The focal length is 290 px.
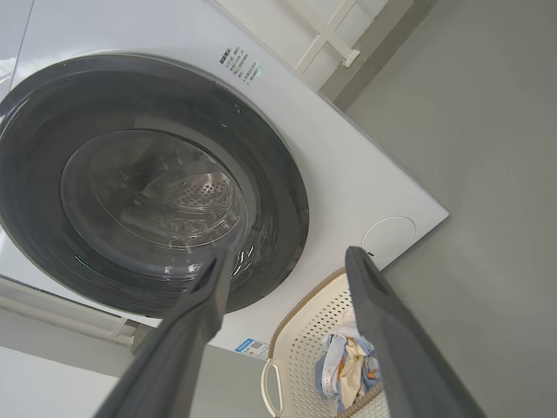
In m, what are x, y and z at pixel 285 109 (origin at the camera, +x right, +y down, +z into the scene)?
(0.009, -0.134, 0.389)

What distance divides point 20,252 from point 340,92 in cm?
101.6

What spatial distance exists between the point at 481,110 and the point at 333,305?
0.52 meters

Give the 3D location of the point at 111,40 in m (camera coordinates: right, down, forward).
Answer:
(-0.194, -0.195, 0.328)

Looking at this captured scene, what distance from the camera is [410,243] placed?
22.22 inches

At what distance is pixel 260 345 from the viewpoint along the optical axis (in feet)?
2.31

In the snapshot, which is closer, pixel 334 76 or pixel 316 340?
pixel 316 340

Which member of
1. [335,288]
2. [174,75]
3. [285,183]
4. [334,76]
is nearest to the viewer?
[174,75]

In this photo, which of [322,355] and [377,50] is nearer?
[322,355]

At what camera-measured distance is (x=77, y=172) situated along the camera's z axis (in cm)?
42.3

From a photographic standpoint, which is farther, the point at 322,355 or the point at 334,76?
the point at 334,76

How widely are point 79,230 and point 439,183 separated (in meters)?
0.69

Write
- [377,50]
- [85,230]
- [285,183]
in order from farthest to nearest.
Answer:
[377,50] > [85,230] > [285,183]

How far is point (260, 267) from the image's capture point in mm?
502

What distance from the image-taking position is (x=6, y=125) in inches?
13.47

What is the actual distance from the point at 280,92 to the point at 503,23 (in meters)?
0.68

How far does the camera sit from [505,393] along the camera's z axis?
1.198ft

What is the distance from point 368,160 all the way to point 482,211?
244 mm

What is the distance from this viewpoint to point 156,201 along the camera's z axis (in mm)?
502

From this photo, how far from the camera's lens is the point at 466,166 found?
574 millimetres

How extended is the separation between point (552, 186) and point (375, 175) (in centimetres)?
27.2

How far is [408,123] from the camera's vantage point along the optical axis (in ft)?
2.55

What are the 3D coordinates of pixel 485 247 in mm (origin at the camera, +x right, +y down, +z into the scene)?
(342, 64, 474)
